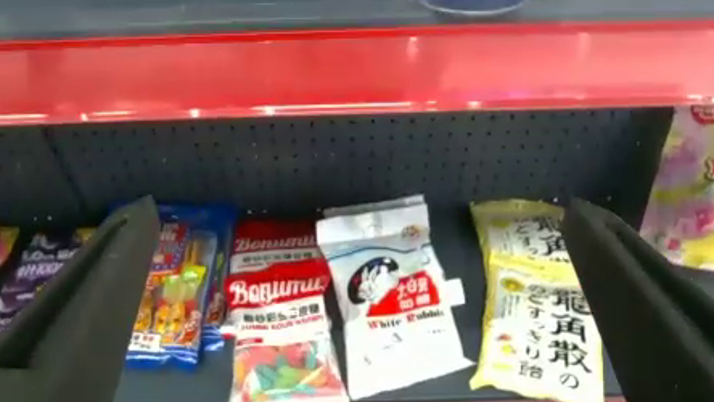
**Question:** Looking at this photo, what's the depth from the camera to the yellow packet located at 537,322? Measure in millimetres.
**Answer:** Somewhere near 605 mm.

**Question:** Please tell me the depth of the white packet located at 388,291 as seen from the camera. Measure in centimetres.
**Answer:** Roughly 60.3 cm from the viewpoint.

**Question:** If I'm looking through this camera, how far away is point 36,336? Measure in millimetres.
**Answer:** About 81 mm.

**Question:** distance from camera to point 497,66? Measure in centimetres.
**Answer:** Somewhere near 26.9 cm.

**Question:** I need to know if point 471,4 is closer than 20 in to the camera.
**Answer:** Yes.

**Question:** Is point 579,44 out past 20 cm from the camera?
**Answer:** Yes.

